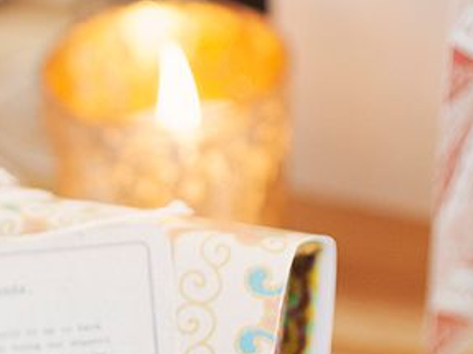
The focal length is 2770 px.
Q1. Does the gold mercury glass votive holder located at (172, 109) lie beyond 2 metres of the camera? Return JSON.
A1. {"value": false}

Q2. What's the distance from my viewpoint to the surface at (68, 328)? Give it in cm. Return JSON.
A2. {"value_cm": 70.4}

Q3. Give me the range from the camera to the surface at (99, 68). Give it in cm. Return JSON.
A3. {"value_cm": 86.6}

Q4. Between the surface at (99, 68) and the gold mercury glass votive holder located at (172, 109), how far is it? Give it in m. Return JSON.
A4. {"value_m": 0.059}

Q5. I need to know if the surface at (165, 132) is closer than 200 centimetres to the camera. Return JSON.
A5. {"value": true}

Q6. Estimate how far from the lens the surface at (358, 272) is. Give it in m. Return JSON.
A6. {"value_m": 0.899}

